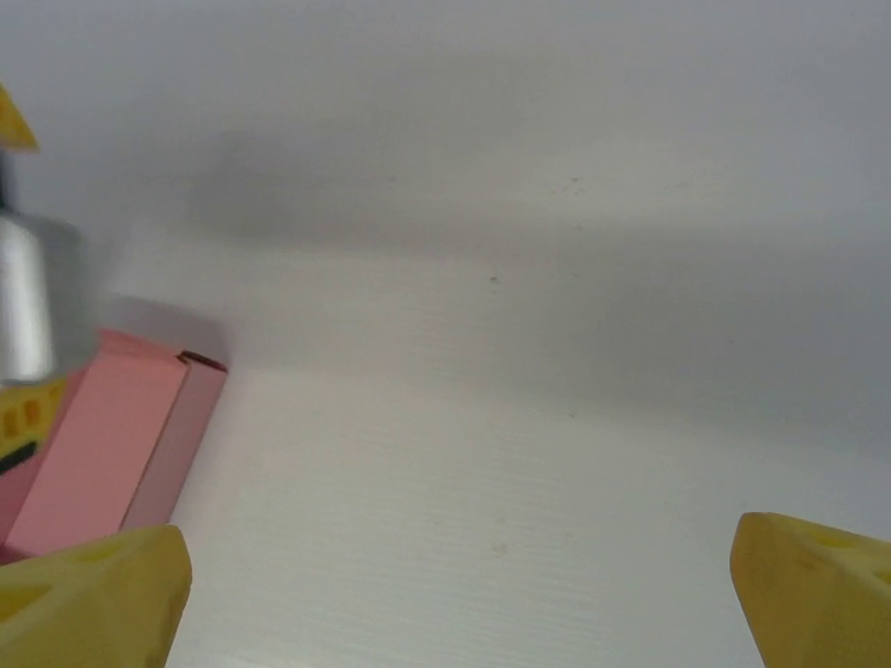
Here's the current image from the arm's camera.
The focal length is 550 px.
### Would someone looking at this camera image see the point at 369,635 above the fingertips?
No.

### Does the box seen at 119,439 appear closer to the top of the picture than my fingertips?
Yes.

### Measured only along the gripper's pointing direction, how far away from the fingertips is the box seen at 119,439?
176 millimeters.

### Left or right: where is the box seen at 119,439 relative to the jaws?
Left.

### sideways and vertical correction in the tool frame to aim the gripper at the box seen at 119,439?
Left by 186 millimeters, down by 113 millimeters.

